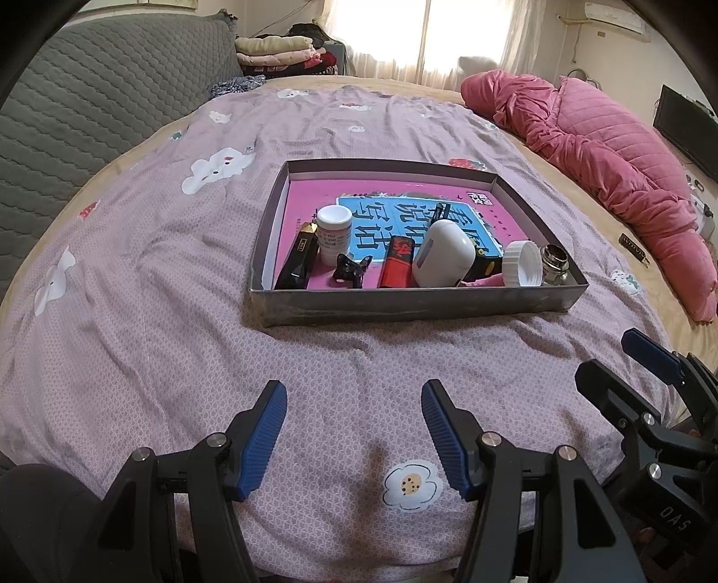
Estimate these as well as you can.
**Going left to right through the image, is the white lid the first of the white lid and the white pill bottle at (334, 233) you would count?**
no

**Scanning the photo from the right edge inward, does the red lighter show up earlier than the white lid?**
no

